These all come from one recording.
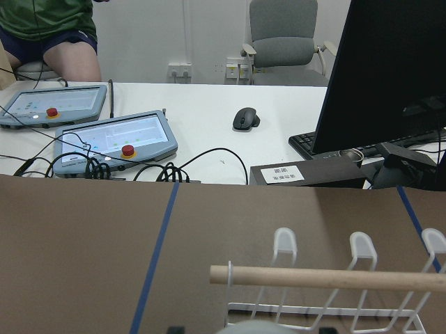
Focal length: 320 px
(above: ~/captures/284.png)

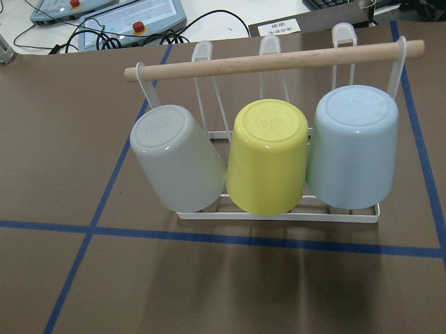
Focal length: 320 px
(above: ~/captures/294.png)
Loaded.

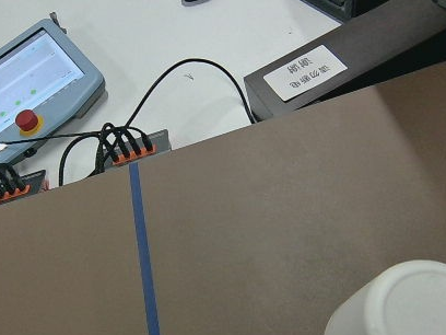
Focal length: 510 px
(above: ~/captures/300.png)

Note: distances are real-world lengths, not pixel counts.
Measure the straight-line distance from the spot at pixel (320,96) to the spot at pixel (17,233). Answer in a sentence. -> It's about 0.351 meters.
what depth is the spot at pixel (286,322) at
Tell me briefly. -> Roughly 0.394 meters.
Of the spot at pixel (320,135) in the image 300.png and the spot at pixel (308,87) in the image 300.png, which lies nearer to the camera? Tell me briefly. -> The spot at pixel (320,135) in the image 300.png, it seems.
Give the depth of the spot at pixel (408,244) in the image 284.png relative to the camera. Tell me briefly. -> Roughly 0.481 meters from the viewpoint.
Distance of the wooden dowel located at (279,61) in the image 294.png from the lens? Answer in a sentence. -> The camera is 0.268 meters from the wooden dowel located at (279,61) in the image 294.png.
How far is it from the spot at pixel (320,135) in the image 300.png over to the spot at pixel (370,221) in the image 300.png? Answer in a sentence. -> The distance is about 0.099 meters.
